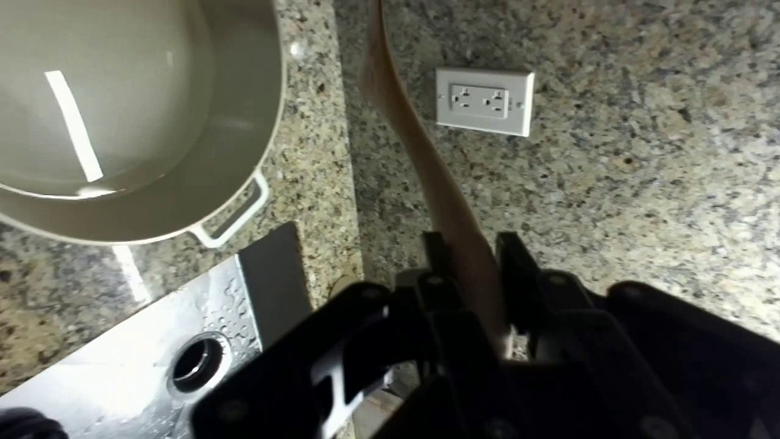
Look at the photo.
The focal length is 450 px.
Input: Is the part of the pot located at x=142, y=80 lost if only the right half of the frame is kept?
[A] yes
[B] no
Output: [A]
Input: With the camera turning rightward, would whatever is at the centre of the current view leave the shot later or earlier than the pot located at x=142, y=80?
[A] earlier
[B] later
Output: [B]
